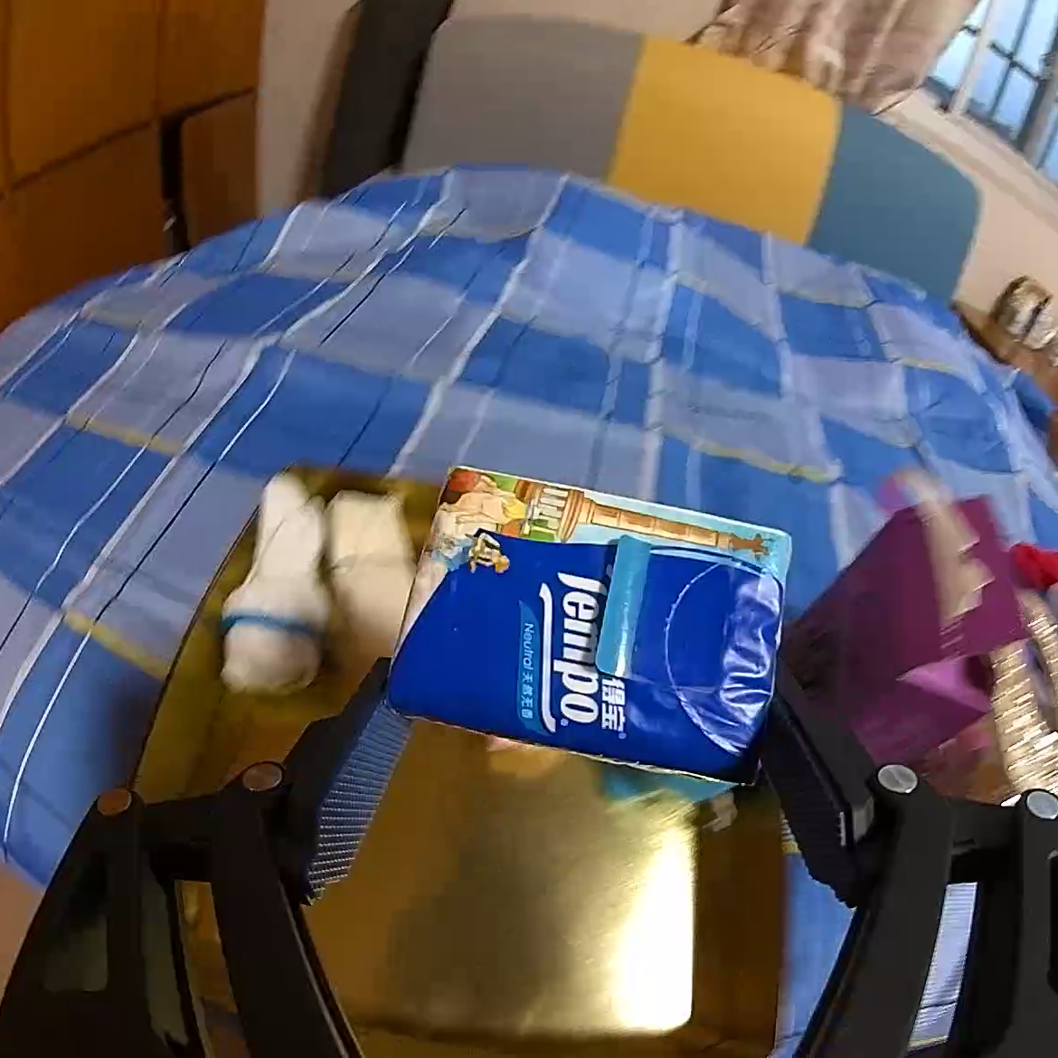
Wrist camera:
What distance separates the blue tissue pack at (571,618) from the camera?
Answer:
9.6 cm, roughly.
The blue tissue pack at (571,618) — how long is it?
Answer:
Probably 6.7 cm.
